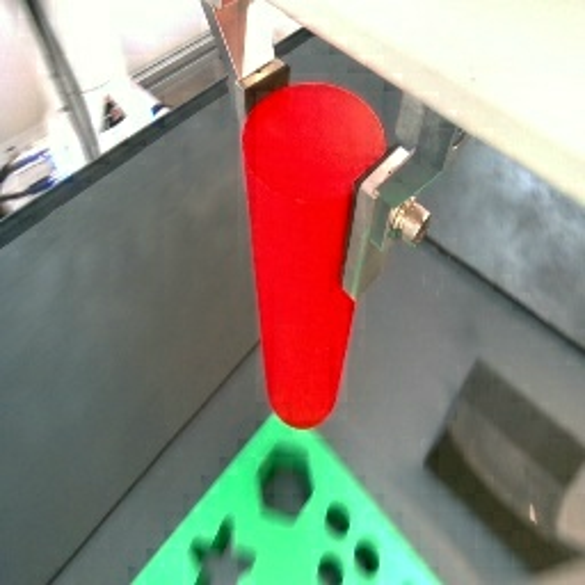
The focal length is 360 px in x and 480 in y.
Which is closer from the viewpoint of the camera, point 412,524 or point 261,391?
point 412,524

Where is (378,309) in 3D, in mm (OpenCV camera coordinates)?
(123, 15, 477)

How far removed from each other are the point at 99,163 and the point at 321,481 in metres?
0.325

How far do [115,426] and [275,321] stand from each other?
26.8 centimetres

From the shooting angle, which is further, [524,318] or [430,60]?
[524,318]

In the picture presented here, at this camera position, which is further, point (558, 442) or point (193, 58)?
point (193, 58)

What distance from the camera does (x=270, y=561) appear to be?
0.968 feet

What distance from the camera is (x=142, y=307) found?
0.369 meters

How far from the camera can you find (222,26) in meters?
0.123

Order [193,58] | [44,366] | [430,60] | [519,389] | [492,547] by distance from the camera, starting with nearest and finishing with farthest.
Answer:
[430,60] < [44,366] < [492,547] < [519,389] < [193,58]

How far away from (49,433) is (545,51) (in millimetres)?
393

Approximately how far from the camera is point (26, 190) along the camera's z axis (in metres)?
0.530

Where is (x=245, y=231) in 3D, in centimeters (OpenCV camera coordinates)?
(-4.8, -5.7, 43.3)

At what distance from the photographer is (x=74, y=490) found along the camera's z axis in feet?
1.105

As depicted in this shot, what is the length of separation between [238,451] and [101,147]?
14.19 inches

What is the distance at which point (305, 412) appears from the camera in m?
0.218

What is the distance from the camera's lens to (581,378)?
428 mm

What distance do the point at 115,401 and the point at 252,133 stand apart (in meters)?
0.300

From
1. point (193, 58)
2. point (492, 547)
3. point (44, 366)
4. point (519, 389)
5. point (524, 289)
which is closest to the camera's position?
point (44, 366)

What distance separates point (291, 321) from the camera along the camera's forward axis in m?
0.159

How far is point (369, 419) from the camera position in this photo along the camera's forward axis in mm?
406

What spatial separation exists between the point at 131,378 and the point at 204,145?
207 mm

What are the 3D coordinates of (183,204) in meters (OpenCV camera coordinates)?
(-0.112, -0.075, 0.393)
